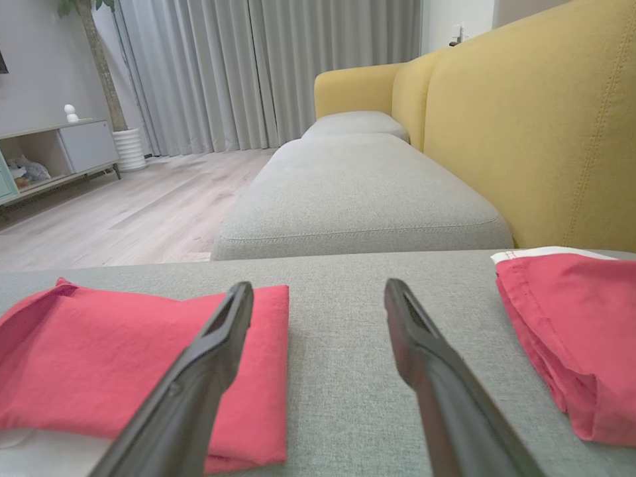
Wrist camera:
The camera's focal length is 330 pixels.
(1) does the point at 450,213 exceed 300 mm in distance from the camera
Solution: yep
(2) What's the camera depth reading for the point at 114,400, in mm?
Solution: approx. 172 mm
(3) Depth of the point at 27,189 from the viewer, in mm?
Solution: approx. 1982 mm
(4) Between the point at 456,57 and the point at 518,378, how far is it, in mm?
Solution: approx. 1159 mm
(5) From this vantage point, how far off is the point at 456,57, in mm?
Solution: approx. 1091 mm
(6) Which is the more faraway one, the point at 240,423 or the point at 26,237?
Solution: the point at 26,237
(7) Calculate the distance from the point at 450,213 to the point at 240,423. Give it in mm.
Solution: approx. 516 mm
